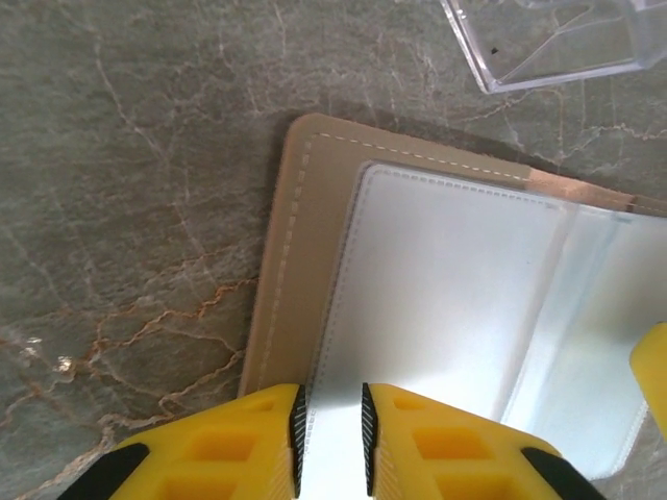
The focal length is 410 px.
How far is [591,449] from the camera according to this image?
0.486 ft

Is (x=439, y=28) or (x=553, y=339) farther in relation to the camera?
(x=553, y=339)

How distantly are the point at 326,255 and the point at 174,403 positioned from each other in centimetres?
4.7

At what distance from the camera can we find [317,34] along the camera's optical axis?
0.075m

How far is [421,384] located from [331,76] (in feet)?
0.251

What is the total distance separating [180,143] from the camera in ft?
0.241

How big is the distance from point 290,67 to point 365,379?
71mm

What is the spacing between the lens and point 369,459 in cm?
9.0

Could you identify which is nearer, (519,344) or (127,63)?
(127,63)

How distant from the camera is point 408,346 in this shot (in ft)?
0.327

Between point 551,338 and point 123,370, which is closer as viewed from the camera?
point 123,370

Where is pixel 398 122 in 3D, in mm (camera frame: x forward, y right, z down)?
(87, 15, -27)

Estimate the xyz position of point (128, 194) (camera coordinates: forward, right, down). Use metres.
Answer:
(0.073, -0.036, -0.010)

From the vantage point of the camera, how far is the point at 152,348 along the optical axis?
0.275 feet

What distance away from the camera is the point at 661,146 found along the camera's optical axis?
0.117 meters

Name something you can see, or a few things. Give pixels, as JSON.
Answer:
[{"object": "clear plastic stand", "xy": [552, 42]}, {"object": "clear sleeves", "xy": [448, 281]}]

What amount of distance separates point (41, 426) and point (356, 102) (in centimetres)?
9.1

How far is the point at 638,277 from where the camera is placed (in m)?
0.125
